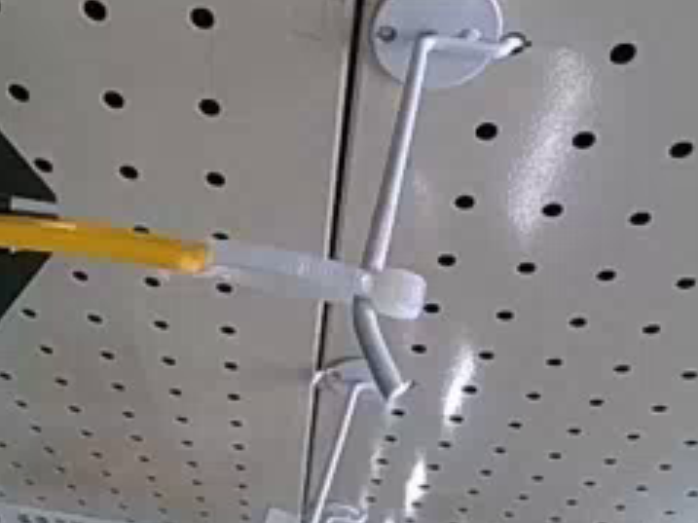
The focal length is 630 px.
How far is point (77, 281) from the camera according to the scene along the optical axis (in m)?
0.249

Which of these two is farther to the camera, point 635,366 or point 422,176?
point 635,366

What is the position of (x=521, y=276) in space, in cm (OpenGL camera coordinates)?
(6.2, -0.5, -23.5)

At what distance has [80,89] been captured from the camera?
18.0 cm

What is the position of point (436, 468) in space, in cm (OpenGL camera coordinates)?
(4.8, -11.6, -36.6)

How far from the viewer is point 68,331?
0.907 ft

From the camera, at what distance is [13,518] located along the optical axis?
0.215 meters

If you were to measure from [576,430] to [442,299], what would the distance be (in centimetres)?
12.5

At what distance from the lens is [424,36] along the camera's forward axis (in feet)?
0.521

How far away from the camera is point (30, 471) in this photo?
1.321 ft

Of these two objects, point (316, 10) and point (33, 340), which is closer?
point (316, 10)

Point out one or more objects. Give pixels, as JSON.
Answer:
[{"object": "white hook", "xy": [392, 170]}]

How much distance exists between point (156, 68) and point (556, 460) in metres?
0.288

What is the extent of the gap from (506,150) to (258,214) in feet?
0.277

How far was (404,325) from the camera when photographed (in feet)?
0.859

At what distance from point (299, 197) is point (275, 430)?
0.567 feet

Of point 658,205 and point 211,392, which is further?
point 211,392

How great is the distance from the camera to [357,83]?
17.6cm
